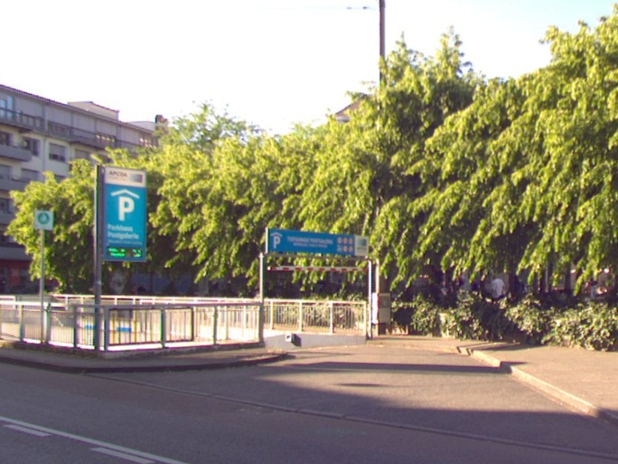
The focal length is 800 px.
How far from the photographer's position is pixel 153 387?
45.2 ft

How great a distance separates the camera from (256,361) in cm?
1648

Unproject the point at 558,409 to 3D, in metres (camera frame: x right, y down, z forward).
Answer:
(3.28, 2.25, 10.06)

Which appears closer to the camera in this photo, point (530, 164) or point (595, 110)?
point (595, 110)

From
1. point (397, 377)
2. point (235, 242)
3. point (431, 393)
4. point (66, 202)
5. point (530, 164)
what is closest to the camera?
point (431, 393)

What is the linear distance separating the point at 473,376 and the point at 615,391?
10.1 feet

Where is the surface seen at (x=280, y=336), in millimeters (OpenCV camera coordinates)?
(-821, 3171, 25022)

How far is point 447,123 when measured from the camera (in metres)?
20.9

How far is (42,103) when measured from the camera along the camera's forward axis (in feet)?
257

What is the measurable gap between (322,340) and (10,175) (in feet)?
192

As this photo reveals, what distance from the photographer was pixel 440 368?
48.9 feet

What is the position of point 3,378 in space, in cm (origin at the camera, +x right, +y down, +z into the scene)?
(-526, 253, 1485)

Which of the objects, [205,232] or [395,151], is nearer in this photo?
[395,151]

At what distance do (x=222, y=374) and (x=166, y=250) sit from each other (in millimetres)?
23856

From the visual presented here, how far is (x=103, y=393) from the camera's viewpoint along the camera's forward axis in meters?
12.7

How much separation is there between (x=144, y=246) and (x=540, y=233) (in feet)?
29.6

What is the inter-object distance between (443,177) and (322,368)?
295 inches

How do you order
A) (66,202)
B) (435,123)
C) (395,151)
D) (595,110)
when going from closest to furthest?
(595,110) → (435,123) → (395,151) → (66,202)

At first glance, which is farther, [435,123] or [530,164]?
[435,123]

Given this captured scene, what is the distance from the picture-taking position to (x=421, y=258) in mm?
21671

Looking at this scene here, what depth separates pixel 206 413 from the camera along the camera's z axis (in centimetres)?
1079

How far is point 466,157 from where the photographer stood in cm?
2021

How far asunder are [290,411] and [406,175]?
12.4m
